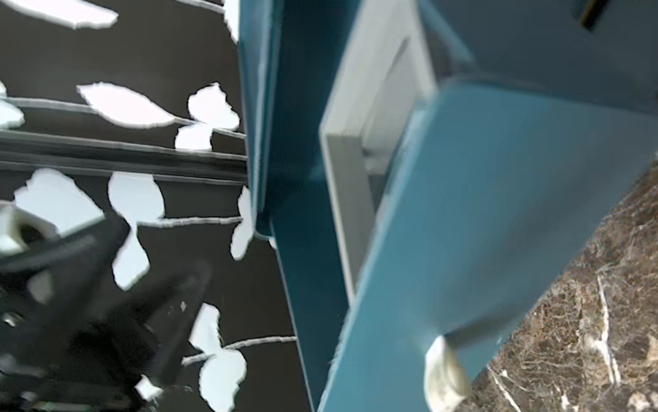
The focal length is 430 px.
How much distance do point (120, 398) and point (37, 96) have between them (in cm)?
50.4

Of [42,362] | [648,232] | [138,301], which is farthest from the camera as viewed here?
[138,301]

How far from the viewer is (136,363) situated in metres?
0.278

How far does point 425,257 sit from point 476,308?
39 millimetres

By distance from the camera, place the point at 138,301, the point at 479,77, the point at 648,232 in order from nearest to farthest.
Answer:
the point at 479,77
the point at 648,232
the point at 138,301

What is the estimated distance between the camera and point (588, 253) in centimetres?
27.9

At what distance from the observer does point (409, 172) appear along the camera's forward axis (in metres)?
0.085

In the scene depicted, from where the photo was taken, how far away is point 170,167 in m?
0.765

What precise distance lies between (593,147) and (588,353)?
9.60 inches

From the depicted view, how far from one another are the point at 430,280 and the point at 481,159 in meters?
0.039

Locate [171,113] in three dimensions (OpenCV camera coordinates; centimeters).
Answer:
(-20.6, -11.1, 67.8)

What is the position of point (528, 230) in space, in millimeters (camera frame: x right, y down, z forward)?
(54, 6, 108)

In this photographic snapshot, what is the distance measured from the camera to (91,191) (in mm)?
743

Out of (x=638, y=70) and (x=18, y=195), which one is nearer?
(x=638, y=70)

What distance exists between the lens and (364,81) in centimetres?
20.6

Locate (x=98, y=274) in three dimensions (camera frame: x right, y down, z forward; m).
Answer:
(-0.104, 0.032, 0.225)

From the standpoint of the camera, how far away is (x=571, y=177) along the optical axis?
97 mm

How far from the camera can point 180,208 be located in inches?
29.89

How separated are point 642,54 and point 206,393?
2.168ft

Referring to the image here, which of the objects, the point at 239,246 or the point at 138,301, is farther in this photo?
the point at 239,246

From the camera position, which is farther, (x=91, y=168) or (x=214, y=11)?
(x=91, y=168)

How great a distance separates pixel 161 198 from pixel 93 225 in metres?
0.543

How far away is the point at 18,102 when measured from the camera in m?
0.664
